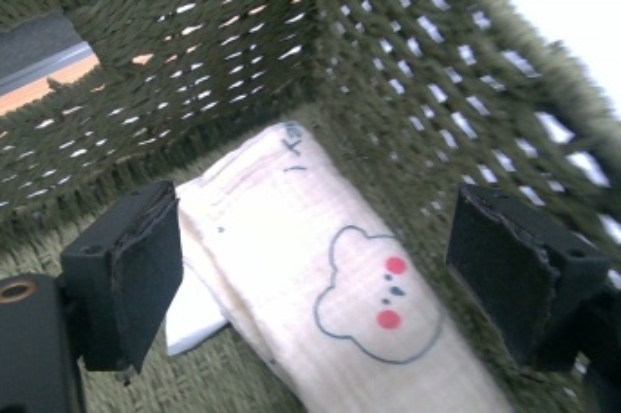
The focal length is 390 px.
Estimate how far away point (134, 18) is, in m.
0.128
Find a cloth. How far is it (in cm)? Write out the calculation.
Pixel: (313, 280)
Opposite edges: (270, 365), (411, 264)
Size in pixels = √((411 - 270)² + (365 - 264)²) = 173 px
Physical size ≈ 7.8 cm
Distance from the camera = focal length · physical size / size in pixels = 390 · 7.8 / 173 = 17.6 cm
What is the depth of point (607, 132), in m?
0.077
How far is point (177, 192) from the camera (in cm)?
19.5
